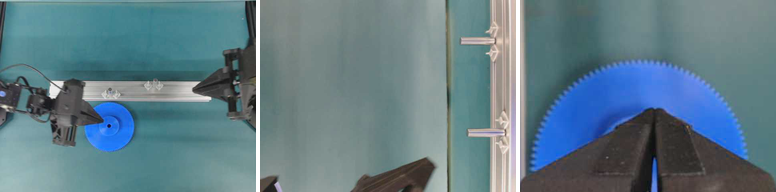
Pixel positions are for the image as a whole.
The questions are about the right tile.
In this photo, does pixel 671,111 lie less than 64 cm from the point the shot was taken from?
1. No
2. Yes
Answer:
2
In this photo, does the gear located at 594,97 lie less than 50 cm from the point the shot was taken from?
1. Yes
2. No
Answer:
1
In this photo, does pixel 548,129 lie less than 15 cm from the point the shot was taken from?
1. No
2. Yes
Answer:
1
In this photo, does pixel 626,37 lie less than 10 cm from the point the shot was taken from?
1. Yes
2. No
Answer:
2
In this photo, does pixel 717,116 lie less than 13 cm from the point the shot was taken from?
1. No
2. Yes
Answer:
1
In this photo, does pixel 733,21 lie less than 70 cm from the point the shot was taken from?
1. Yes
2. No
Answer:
1
